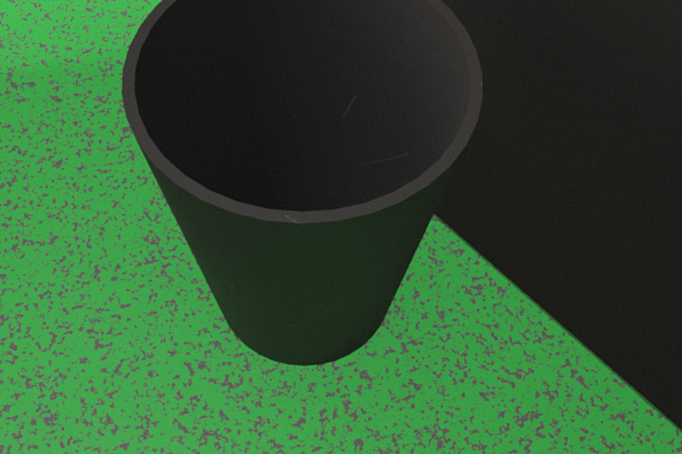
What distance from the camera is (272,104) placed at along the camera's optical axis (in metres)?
0.265

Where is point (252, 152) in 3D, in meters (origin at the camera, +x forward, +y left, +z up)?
(0.276, 0.029, 0.024)

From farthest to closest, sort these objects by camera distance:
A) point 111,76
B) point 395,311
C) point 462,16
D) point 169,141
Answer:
point 462,16 → point 111,76 → point 395,311 → point 169,141

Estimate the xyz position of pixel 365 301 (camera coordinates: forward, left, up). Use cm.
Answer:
(23.9, -0.7, -2.1)

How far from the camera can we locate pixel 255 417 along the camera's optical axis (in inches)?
10.72

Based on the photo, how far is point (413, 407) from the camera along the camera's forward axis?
0.276 m

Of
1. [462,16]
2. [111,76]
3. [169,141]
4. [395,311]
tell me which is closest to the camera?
[169,141]

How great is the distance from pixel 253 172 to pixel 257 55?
4.8 centimetres

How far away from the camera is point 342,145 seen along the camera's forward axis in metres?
0.278

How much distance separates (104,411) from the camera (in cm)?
27.2

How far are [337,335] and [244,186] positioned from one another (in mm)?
62

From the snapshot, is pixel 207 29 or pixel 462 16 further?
pixel 462 16

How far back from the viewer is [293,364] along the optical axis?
0.281m

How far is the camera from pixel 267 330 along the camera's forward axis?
253 mm

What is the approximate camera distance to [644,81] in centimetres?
34.4

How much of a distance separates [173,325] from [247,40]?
103 mm

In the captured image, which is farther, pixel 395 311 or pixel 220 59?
pixel 395 311

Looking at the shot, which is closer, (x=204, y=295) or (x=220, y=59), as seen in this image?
(x=220, y=59)

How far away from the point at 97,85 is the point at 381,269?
0.178 metres

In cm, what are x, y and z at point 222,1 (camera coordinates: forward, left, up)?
(22.8, 3.2, 6.1)

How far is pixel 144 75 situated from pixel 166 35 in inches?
0.59

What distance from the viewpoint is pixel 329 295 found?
0.733 ft

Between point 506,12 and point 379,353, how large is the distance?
0.180 m
